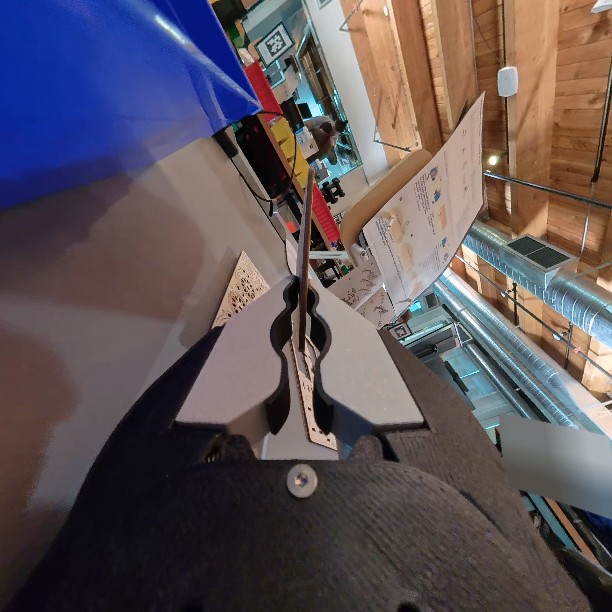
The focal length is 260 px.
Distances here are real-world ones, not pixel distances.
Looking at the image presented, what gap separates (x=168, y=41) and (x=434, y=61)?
19.803 feet

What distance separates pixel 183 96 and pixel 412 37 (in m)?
6.103

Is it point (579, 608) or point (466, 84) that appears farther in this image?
point (466, 84)

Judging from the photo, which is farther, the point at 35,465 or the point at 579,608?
the point at 35,465

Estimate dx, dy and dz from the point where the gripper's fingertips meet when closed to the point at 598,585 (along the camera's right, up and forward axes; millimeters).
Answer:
(266, -269, 81)

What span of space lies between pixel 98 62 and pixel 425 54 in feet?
20.384

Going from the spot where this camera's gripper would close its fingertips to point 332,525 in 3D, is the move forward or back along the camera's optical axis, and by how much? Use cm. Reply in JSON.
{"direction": "back", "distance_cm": 10.8}

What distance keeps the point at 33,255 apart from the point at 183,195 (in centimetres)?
16.4

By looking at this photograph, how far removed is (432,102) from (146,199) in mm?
6216

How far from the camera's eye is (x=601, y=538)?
1251 millimetres

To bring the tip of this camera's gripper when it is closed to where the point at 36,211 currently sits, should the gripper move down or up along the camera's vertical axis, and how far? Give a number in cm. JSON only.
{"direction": "up", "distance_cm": 2.7}

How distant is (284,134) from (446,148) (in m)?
1.366

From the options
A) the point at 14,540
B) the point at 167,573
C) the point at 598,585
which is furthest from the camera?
the point at 598,585

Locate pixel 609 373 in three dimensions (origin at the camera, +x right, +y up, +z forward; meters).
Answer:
(3.830, -0.854, 3.239)

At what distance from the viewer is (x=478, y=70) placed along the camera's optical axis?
344.7cm

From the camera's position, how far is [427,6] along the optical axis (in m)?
3.763

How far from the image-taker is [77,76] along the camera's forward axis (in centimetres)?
6.4

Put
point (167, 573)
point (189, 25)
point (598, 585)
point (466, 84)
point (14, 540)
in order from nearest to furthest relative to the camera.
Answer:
1. point (167, 573)
2. point (14, 540)
3. point (189, 25)
4. point (598, 585)
5. point (466, 84)

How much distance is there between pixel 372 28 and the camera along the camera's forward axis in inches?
190.92

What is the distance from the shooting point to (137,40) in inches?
2.48

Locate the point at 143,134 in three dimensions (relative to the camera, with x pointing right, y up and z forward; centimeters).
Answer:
(-7.9, 8.4, 12.5)

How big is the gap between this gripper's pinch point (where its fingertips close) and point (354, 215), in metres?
0.338

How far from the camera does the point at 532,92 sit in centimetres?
265.4

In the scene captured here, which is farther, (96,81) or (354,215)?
(354,215)

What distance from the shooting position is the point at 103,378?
10.7 cm

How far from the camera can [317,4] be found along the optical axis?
4.778m

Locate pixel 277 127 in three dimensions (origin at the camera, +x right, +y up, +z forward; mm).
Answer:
(-173, 1077, 1554)
